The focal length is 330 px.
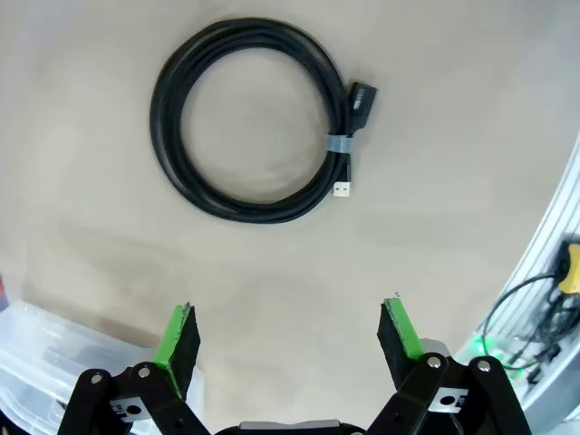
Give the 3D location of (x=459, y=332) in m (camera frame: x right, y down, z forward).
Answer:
(0.190, 0.122, 0.321)

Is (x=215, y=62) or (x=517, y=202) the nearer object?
(x=215, y=62)

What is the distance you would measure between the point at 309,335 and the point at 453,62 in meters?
0.285

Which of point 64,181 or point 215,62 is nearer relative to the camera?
point 215,62

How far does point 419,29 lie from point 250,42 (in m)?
0.123

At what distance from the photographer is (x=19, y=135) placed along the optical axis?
24.1cm

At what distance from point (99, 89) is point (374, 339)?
0.355 meters

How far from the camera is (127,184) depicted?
26.1cm

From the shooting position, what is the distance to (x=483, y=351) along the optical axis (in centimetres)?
51.5

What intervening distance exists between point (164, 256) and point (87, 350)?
16.0cm

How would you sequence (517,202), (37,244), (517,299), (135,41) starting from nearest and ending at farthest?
(135,41) → (517,202) → (37,244) → (517,299)

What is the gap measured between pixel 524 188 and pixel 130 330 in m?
0.438

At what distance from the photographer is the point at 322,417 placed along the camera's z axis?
396 mm

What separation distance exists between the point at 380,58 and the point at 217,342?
0.312m

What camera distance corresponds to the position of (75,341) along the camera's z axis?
12.16 inches

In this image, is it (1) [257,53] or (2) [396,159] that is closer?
(1) [257,53]

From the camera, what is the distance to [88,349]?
306mm

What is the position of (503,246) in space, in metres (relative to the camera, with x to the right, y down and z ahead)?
(0.208, 0.022, 0.273)

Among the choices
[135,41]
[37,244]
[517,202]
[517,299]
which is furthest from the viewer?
[517,299]

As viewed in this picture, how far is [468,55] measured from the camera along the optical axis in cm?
20.4

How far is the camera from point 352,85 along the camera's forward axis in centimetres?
22.0

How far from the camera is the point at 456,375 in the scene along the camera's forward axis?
3.57 inches

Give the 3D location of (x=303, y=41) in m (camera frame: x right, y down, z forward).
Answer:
(0.009, -0.124, 0.200)
